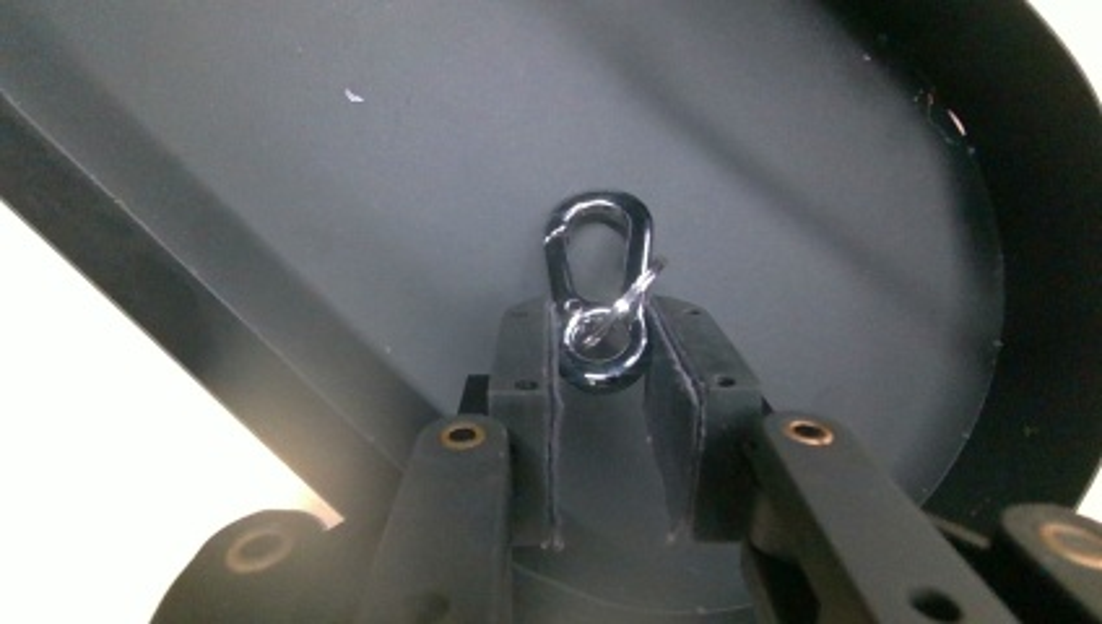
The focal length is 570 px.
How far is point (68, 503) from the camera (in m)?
0.134
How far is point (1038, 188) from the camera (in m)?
0.121
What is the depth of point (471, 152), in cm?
13.0
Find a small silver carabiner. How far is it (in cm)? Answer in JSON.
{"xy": [601, 341], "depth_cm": 10.4}
